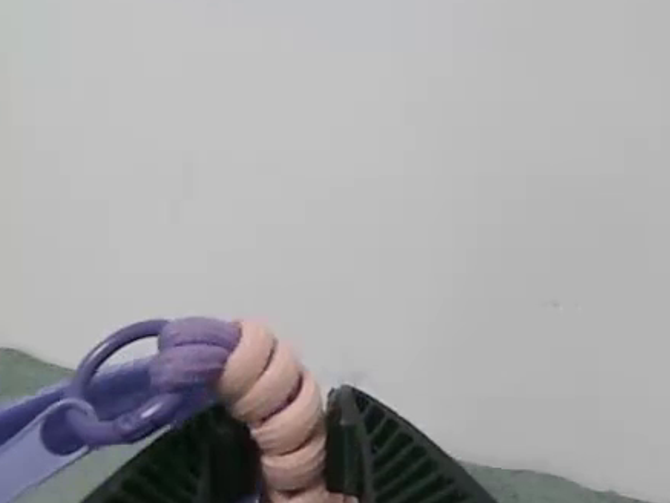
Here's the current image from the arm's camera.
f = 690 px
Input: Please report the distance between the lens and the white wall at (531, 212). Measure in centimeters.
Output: 45.3 cm.
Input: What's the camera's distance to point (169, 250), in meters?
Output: 0.493 m.
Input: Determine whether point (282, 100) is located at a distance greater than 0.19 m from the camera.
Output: Yes.
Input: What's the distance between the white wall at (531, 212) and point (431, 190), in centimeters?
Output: 6.7 cm.
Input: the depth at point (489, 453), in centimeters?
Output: 50.2 cm.
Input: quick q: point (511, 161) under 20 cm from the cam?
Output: No.
